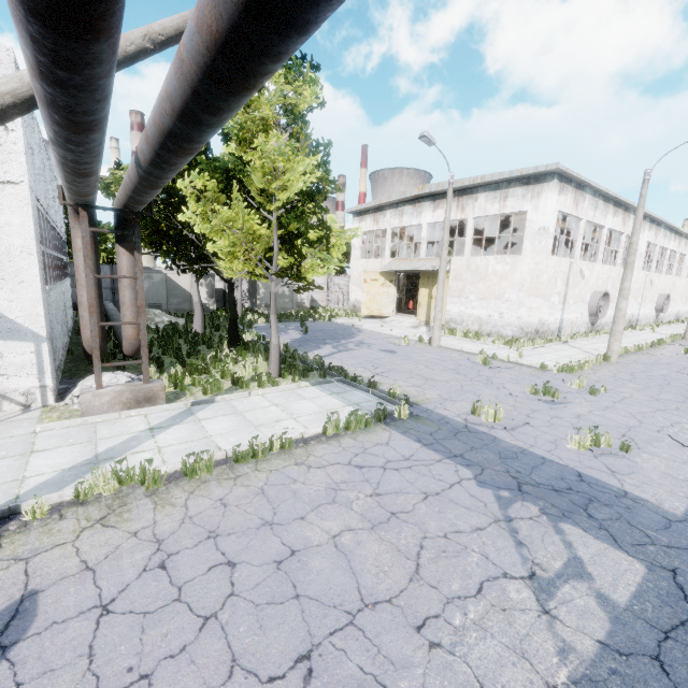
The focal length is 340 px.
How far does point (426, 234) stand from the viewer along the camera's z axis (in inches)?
1065

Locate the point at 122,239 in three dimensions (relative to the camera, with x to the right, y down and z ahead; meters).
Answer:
(-6.06, -2.86, 9.40)

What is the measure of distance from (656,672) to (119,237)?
1247cm

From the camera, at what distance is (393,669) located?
3.15m

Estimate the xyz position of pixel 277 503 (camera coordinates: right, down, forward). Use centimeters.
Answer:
(-103, 249, 536)

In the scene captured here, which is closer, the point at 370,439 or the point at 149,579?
the point at 149,579

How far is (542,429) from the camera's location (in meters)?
8.62

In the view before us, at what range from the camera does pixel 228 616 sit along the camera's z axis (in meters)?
3.56

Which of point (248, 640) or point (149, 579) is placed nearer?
point (248, 640)

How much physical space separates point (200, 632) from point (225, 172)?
1116cm

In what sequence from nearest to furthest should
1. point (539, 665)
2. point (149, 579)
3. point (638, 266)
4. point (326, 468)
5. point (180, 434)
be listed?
point (539, 665) → point (149, 579) → point (326, 468) → point (180, 434) → point (638, 266)

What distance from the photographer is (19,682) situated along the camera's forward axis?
2920 millimetres

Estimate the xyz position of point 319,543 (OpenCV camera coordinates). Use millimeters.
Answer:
(-323, 2663, 4594)

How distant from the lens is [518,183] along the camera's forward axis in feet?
68.7

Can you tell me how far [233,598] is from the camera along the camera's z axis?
3.76m

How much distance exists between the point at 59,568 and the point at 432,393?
935cm

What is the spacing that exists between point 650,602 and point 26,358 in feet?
40.4

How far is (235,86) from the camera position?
249 cm

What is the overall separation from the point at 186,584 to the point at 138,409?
564 cm

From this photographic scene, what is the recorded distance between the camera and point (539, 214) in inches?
793

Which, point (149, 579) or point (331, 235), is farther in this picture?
point (331, 235)

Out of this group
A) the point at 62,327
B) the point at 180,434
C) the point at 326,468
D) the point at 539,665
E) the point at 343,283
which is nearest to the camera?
the point at 539,665

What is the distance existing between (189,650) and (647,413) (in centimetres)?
1249
